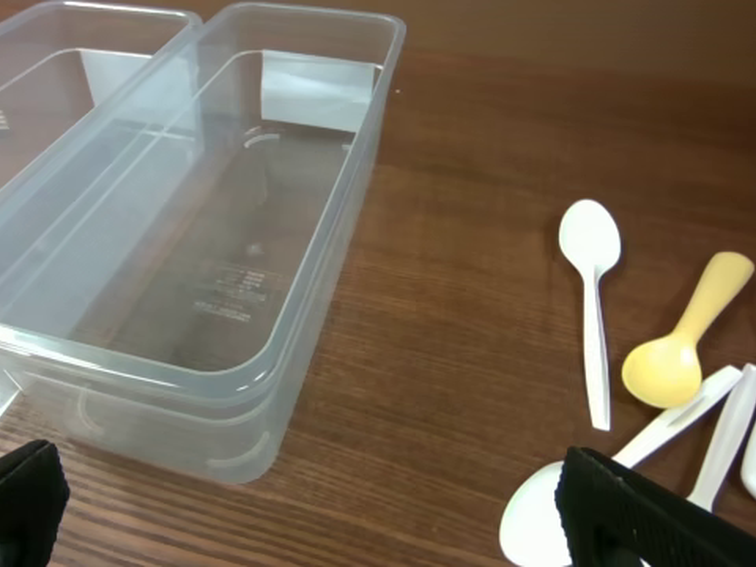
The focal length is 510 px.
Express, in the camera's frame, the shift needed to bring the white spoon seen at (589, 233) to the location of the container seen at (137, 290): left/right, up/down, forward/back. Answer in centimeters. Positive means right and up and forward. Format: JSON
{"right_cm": -28.5, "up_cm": -3.7, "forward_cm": -2.8}
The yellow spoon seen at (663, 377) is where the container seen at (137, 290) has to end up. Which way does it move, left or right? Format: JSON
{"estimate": "right"}
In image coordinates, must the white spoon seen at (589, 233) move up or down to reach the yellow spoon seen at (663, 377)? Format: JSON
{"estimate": "down"}
